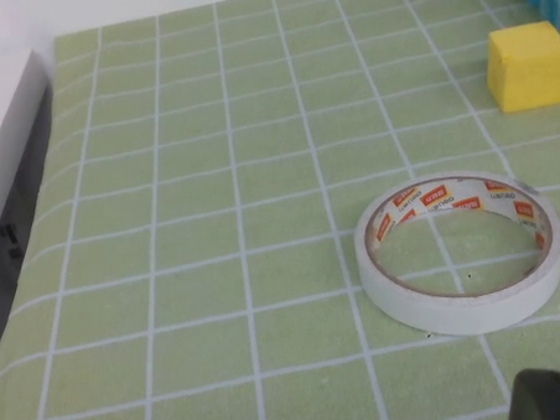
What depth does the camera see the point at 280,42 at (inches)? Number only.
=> 23.7
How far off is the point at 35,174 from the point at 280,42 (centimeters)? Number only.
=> 24.5
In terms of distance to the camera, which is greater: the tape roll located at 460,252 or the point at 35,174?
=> point at 35,174
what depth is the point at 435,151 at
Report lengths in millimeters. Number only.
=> 445
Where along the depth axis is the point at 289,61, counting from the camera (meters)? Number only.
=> 0.572
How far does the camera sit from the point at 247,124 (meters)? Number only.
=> 0.511
